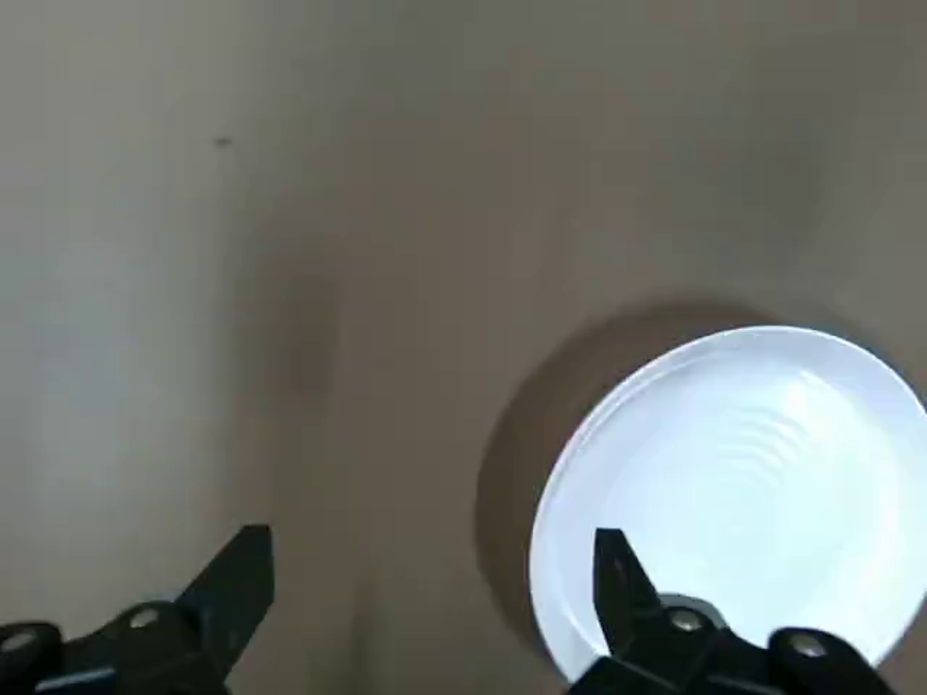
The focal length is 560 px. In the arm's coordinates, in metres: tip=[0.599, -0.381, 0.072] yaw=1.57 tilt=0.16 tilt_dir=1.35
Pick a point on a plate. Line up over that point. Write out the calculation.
Plate: at (755, 459)
Going straight down, the gripper lands at: (421, 452)
Gap right in the image: about 0.143 m
Gap up in the image: about -0.009 m
Image right, in the arm's axes = (cos(yaw), sin(yaw)) = (cos(1.57), sin(1.57)) = (0.001, 1.000)
Image up, in the arm's axes = (-sin(yaw), cos(yaw)) = (-1.000, 0.001)
Move = gap right * image right + gap up * image up = 0.143 * (0.001, 1.000) + (-0.009) * (-1.000, 0.001) = (0.009, 0.143) m
New position = tip + move = (0.599, -0.381) + (0.009, 0.143) = (0.608, -0.238) m
Distance to move = sqrt(0.009^2 + 0.143^2) = 0.143 m
Lined up before the move (within 0.02 m)? 0.143 >= 0.02, so no
